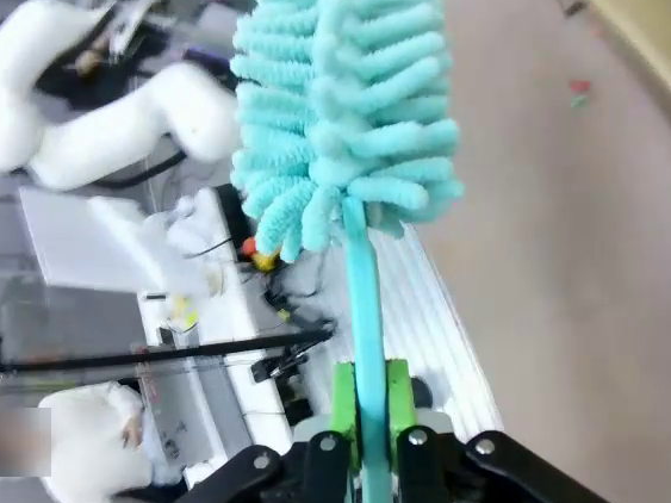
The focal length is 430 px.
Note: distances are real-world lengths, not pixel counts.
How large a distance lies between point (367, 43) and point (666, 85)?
469mm

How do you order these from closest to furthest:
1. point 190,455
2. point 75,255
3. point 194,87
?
point 194,87
point 75,255
point 190,455

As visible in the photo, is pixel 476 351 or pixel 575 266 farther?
pixel 476 351

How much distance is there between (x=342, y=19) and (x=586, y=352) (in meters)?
0.482

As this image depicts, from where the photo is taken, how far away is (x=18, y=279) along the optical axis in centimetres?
224.7

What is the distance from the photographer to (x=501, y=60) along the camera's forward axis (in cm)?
53.1

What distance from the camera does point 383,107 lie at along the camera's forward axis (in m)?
0.138

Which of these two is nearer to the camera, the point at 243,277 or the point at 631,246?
the point at 631,246

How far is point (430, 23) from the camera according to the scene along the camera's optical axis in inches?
5.23

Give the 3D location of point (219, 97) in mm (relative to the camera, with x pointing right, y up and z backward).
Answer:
(-182, 248, -648)

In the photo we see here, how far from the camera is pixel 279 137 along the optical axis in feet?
0.482

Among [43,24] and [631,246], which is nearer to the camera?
[631,246]

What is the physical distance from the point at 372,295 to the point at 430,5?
0.338ft

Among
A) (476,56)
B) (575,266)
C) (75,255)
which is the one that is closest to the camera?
(575,266)

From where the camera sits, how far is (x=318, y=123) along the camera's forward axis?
137 mm

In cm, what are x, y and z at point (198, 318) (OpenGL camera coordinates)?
(-36.0, -17.6, -109.2)

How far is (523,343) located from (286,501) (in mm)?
489

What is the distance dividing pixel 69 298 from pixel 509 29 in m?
2.774

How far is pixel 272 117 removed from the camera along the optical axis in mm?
146

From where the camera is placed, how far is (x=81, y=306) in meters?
2.425

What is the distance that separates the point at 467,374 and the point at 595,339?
286 mm

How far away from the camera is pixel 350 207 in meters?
0.141

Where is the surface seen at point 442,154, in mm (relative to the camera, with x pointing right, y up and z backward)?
(36, 33, -142)
